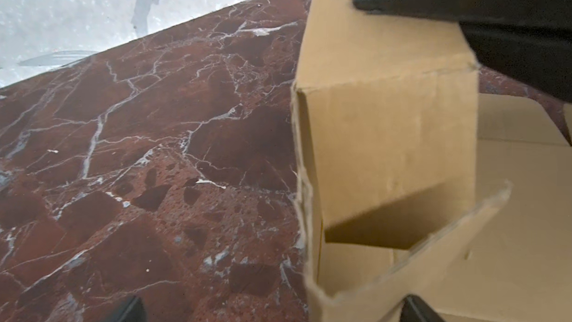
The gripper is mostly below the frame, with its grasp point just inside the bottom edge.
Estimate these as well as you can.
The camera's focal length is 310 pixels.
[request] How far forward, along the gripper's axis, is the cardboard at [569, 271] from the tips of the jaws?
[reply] Approximately 7.7 cm.
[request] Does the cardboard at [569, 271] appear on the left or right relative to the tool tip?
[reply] Right.
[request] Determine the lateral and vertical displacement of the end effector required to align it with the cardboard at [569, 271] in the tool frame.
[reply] 18.9 cm to the right; 7.2 cm down.
